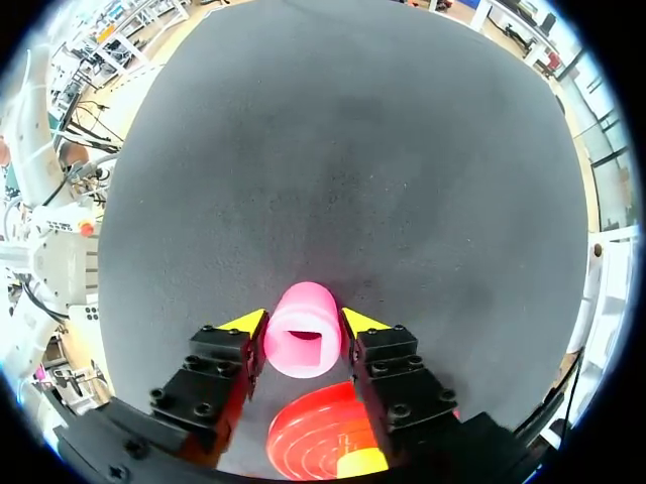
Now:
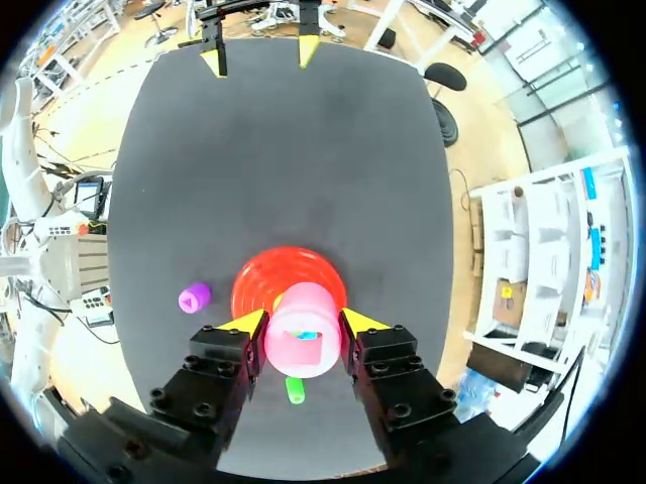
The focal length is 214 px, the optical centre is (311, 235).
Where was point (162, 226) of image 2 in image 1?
[158, 274]
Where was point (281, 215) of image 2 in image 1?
[407, 319]
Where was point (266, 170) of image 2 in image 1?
[394, 207]
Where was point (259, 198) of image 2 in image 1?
[369, 273]
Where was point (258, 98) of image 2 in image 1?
[372, 57]
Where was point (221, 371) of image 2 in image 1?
on the gripper
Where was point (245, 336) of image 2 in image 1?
on the gripper
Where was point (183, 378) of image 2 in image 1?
on the gripper
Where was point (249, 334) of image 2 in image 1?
on the gripper
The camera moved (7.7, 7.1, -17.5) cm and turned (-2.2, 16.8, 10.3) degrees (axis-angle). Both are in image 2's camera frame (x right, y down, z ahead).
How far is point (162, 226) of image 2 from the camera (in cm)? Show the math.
Match in image 1: (158, 274)
Lens distortion: too large to triangulate
Estimated depth ≈ 28.2 cm
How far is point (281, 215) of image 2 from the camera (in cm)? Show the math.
Match in image 1: (407, 319)
Lens distortion: too large to triangulate
Estimated depth ≈ 31.2 cm
